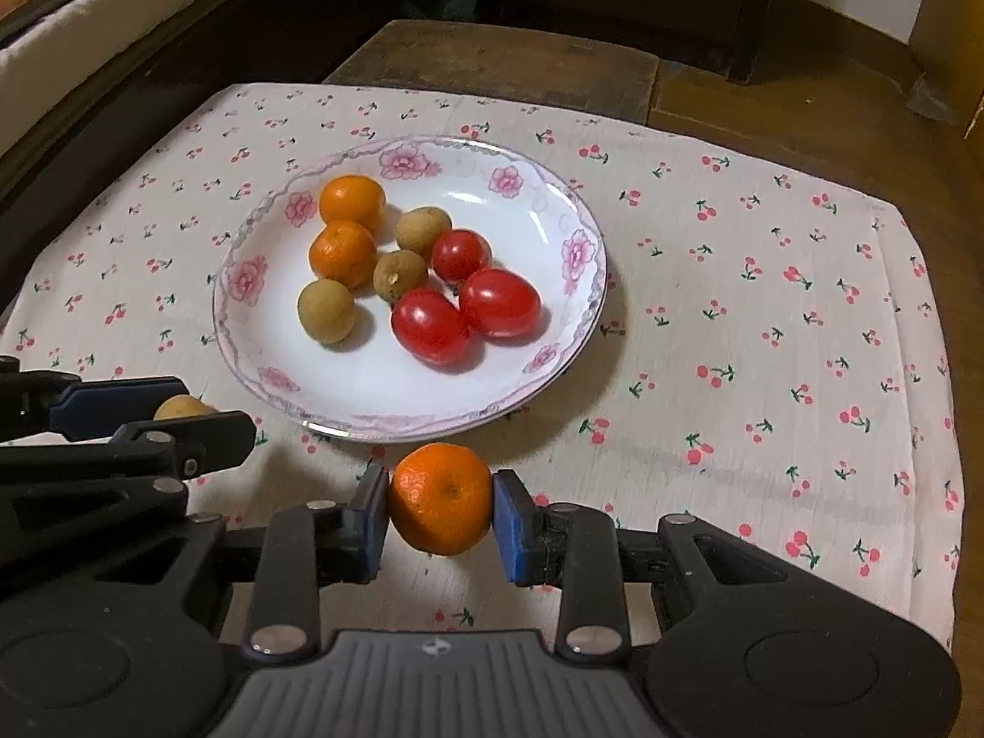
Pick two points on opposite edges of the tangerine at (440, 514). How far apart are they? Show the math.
Physical span ≈ 3.0 cm
Endpoints: (438, 555), (444, 443)
Apparent span = √((444 - 438)² + (555 - 443)²) = 112 px
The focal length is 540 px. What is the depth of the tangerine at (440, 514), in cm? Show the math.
Depth = focal length × physical span / apparent span = 540 × 3.0 / 112 = 14.5 cm
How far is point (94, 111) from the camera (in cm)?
33.1
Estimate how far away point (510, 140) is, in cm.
32.8
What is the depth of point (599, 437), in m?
0.219
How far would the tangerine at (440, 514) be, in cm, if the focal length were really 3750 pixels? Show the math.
Depth = focal length × physical span / apparent span = 3750 × 3.0 / 112 = 100.4 cm
